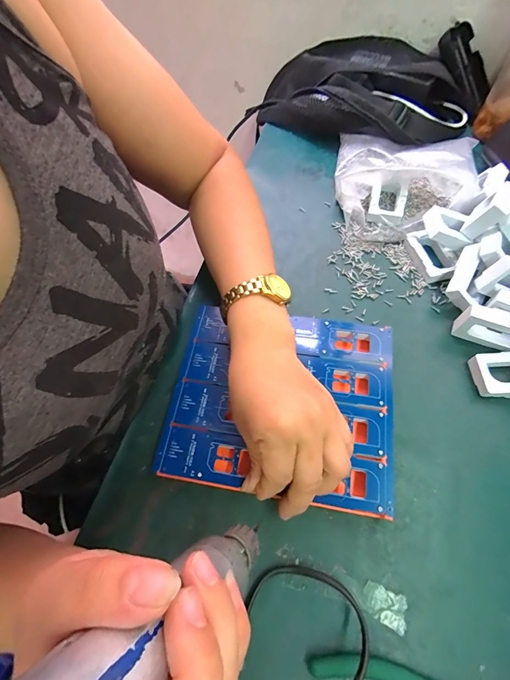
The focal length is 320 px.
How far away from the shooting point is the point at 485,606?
0.755 ft

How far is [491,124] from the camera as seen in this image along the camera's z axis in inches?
17.25

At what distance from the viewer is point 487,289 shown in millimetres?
315

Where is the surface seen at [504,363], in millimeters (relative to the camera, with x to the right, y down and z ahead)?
(229, 21, 298)

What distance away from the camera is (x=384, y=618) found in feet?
0.755

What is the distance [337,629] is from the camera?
231 mm

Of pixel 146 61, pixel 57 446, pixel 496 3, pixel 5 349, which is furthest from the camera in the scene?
pixel 496 3

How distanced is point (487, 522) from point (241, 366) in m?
0.226

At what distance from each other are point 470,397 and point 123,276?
31.1cm

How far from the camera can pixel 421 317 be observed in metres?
0.342

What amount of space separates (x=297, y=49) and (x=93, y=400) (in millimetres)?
620

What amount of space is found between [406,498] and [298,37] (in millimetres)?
648

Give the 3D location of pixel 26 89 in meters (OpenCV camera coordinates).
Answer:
(-0.116, -0.127, 0.165)

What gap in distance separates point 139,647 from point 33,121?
0.763ft

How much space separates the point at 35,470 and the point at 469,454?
1.049 feet

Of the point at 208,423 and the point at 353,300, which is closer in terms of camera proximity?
the point at 208,423

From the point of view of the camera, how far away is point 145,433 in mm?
301

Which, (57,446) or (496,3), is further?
(496,3)

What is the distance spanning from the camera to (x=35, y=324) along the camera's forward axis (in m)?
0.169

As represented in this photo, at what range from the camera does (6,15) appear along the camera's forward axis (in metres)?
0.159

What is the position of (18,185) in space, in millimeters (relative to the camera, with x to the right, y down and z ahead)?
(-117, -77, 161)

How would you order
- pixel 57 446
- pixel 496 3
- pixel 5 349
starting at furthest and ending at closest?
1. pixel 496 3
2. pixel 57 446
3. pixel 5 349

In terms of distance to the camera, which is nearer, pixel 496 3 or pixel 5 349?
pixel 5 349
